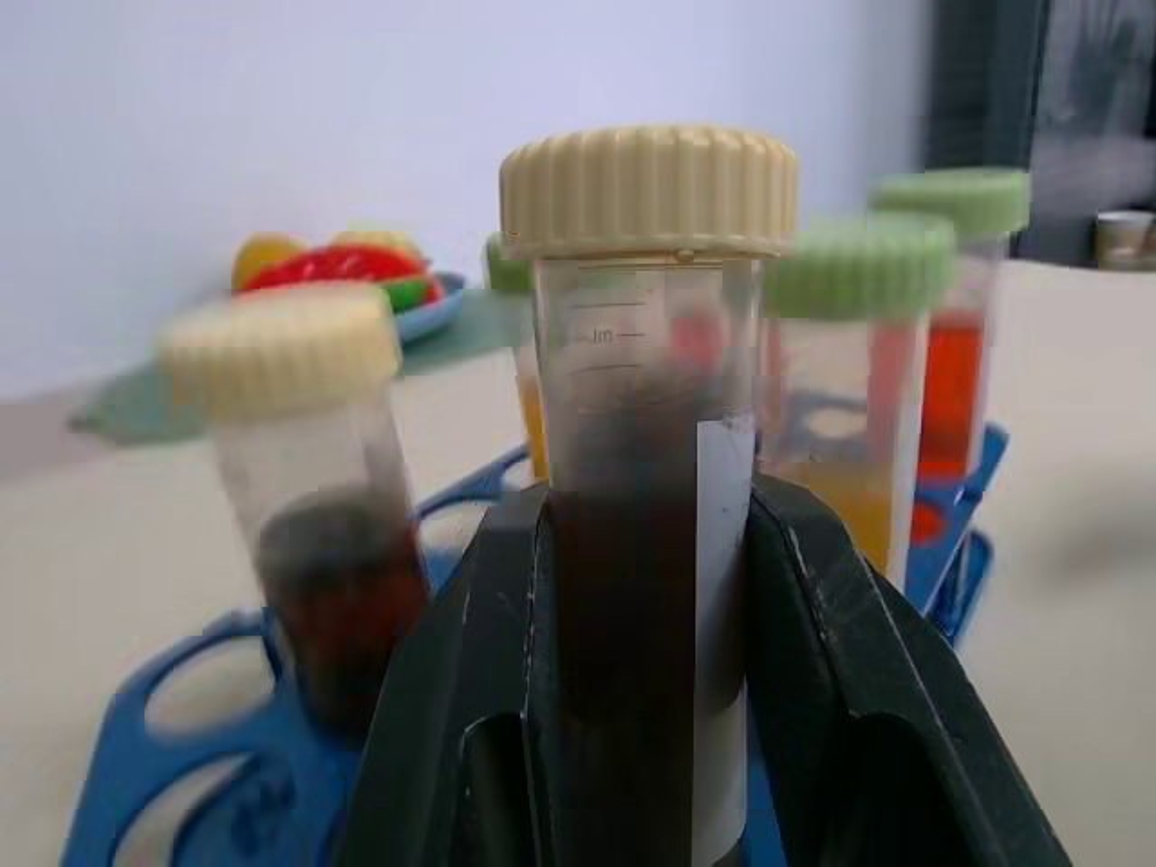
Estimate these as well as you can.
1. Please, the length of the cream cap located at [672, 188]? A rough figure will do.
My estimate is 32 mm.
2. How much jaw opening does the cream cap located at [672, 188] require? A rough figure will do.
About 12 mm across.
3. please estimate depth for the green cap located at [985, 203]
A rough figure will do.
161 mm, roughly.
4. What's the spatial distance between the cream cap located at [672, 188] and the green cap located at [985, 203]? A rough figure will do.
Around 127 mm, point to point.
